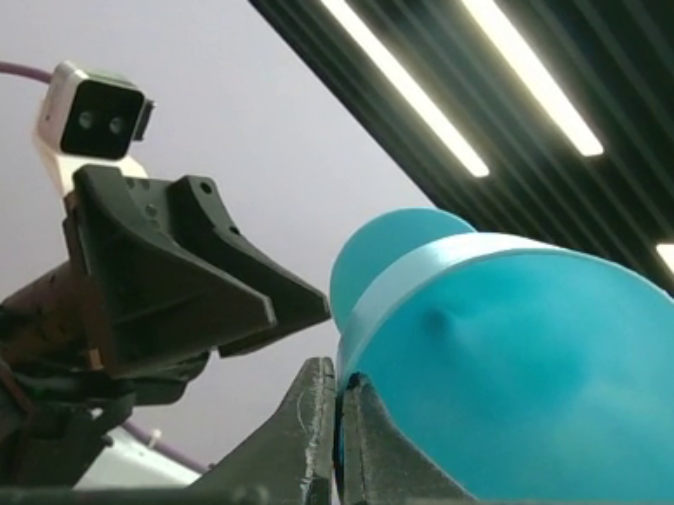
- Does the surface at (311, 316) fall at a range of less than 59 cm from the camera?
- Yes
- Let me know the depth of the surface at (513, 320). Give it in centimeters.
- About 17.4 cm
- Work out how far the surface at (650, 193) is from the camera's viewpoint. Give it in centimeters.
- About 261.6 cm
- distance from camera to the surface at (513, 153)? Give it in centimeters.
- About 306.2 cm
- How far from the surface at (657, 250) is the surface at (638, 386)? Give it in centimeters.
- About 299.9 cm
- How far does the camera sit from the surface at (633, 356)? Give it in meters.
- About 0.158 m
